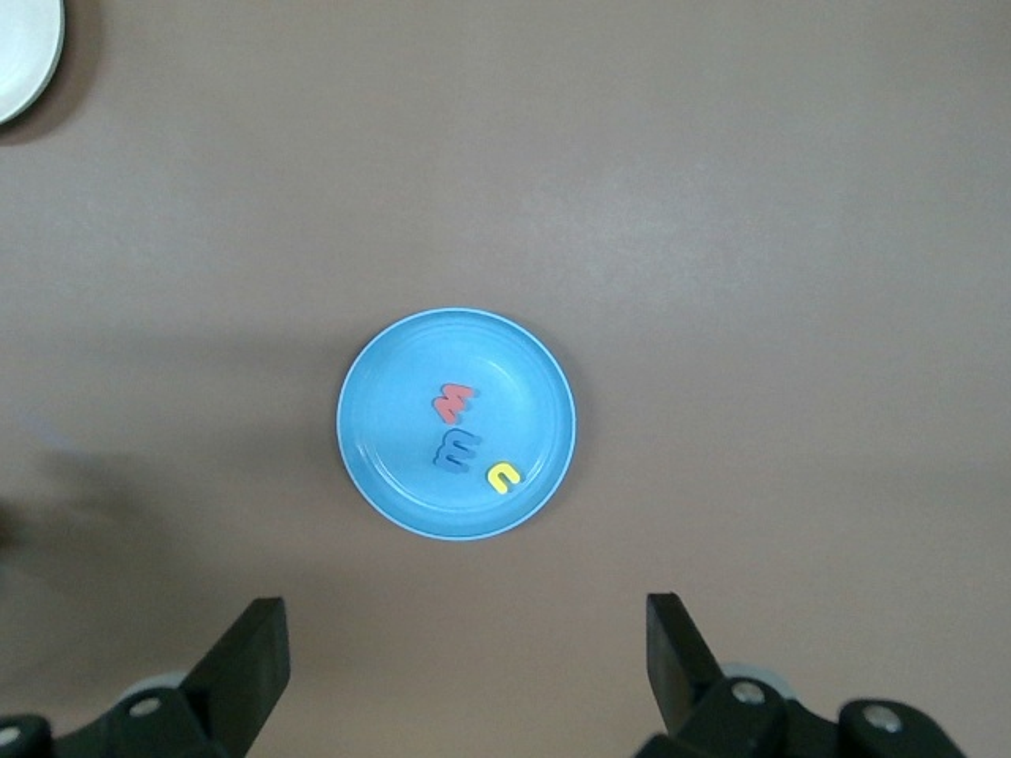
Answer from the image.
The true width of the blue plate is 0.20 m.
